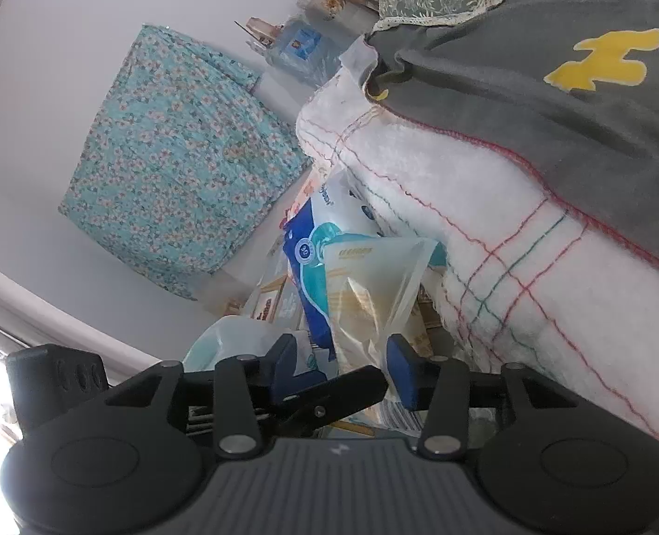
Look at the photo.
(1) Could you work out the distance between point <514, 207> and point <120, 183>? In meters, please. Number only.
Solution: 2.051
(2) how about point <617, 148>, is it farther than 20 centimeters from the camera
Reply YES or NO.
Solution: NO.
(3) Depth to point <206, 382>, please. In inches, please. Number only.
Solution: 3.4
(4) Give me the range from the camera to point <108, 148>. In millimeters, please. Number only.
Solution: 1569
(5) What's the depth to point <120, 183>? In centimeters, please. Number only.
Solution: 167.5
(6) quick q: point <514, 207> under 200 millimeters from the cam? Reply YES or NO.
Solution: YES.
